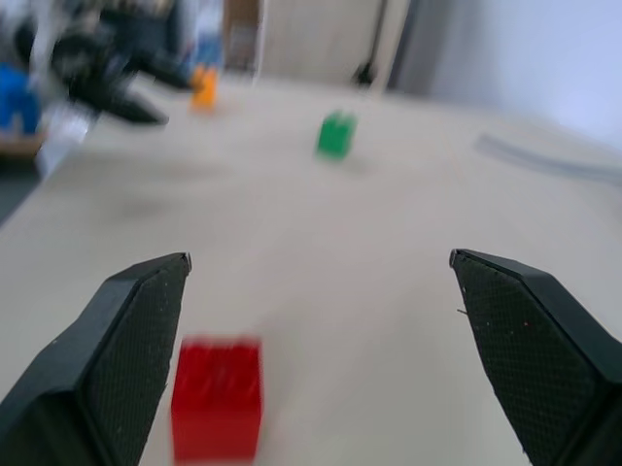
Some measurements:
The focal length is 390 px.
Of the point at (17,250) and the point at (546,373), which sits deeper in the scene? point at (17,250)
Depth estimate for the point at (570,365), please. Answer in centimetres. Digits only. 6.1
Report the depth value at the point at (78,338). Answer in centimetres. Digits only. 6.1
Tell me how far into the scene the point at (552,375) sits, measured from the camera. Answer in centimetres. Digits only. 6.5
